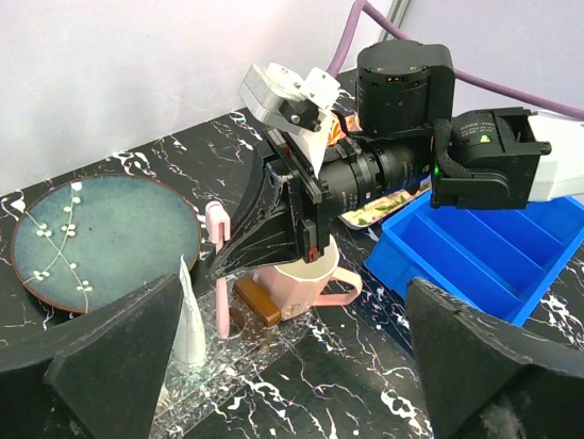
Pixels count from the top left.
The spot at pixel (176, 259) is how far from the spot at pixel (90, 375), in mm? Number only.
442
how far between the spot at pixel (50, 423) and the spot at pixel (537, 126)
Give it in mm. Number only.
366
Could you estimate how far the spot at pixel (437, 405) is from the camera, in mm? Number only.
112
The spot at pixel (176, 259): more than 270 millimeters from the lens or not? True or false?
true
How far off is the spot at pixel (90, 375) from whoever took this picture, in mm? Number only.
84
